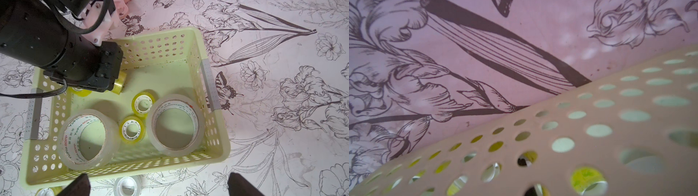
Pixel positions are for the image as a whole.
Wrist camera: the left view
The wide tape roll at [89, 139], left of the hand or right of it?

left

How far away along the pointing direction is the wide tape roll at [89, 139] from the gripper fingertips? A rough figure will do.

17cm

